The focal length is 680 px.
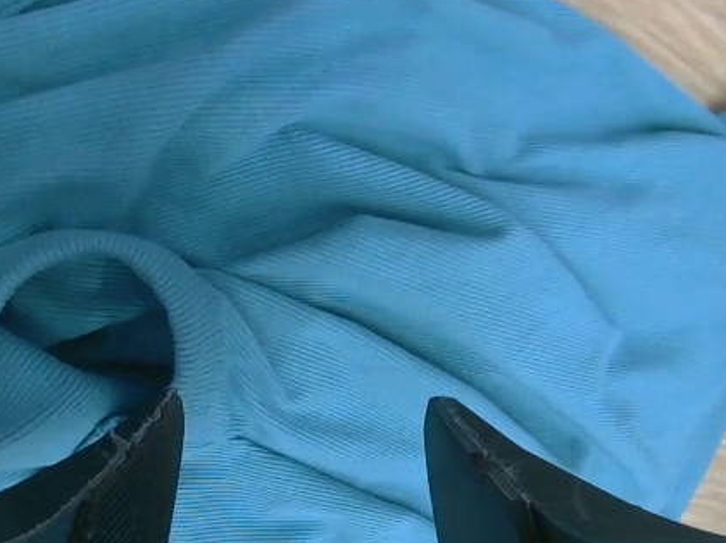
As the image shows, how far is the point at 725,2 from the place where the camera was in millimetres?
269

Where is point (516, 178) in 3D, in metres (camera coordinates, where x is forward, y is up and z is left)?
(0.234, 0.031, -0.051)

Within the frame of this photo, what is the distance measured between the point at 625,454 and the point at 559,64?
0.574 feet

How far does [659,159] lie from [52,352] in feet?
0.709

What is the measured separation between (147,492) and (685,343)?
26.6cm

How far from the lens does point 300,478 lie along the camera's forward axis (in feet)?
0.758

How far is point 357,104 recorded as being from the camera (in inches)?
7.65

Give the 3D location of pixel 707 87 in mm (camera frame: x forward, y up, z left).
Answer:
(278, 72, -135)

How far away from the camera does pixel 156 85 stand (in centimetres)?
16.4

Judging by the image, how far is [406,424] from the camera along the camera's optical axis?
239mm

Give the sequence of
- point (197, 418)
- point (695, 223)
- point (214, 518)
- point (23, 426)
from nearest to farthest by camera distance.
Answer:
point (23, 426) < point (197, 418) < point (214, 518) < point (695, 223)

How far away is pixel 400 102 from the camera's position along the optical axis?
202 mm

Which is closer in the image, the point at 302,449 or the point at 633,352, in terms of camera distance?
the point at 302,449

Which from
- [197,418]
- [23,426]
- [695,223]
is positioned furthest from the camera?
[695,223]

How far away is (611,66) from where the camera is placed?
24.1 cm

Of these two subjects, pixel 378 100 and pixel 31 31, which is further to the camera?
pixel 378 100

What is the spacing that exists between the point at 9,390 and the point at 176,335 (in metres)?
0.039

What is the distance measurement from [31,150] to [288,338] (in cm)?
8.6

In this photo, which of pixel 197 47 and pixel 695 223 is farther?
pixel 695 223

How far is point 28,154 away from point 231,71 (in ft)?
0.174

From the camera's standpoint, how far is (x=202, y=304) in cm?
16.1

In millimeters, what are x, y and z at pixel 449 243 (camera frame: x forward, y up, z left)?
(205, 8, -25)

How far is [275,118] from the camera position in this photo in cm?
18.4
